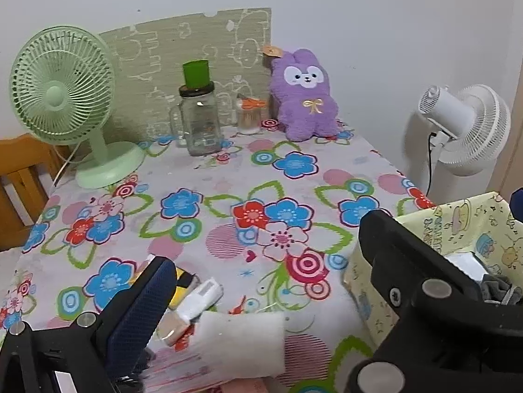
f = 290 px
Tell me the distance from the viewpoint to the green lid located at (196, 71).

I'd say 19.4 inches.

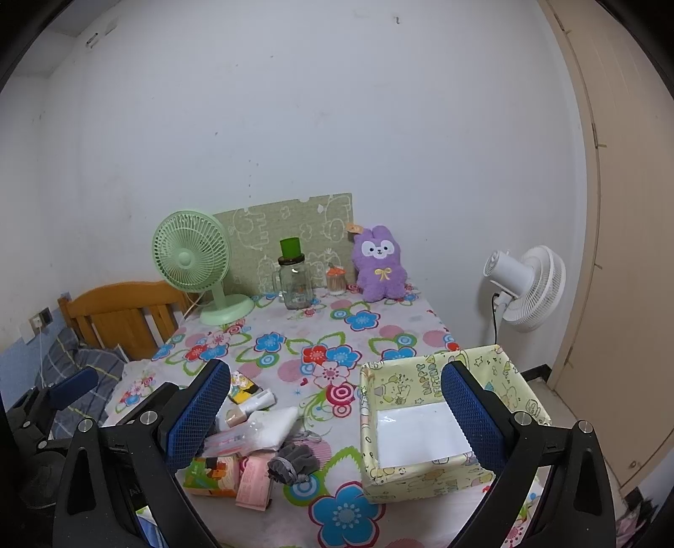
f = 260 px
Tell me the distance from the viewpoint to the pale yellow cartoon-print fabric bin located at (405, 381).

I'd say 12.5 inches.

